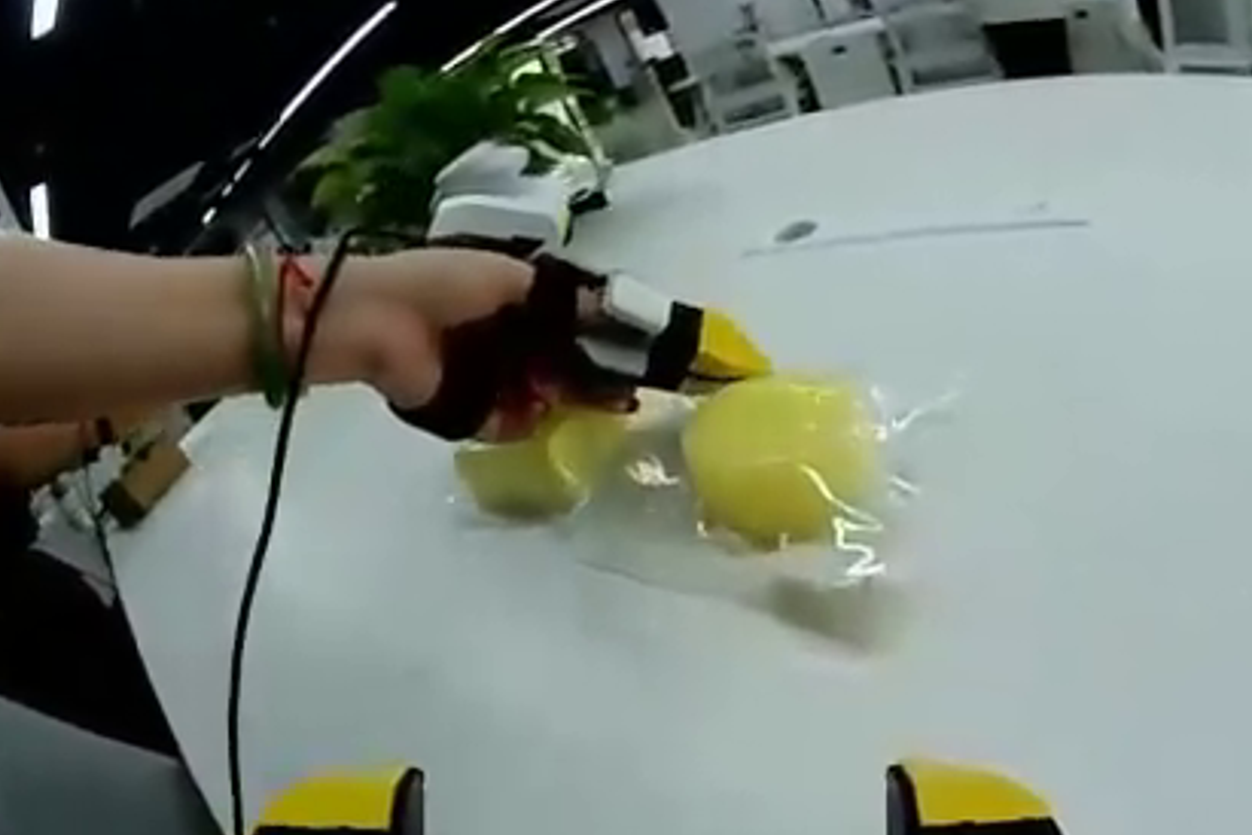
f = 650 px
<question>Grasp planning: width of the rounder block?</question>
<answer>8.2 cm.</answer>
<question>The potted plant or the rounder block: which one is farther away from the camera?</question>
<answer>The potted plant.</answer>
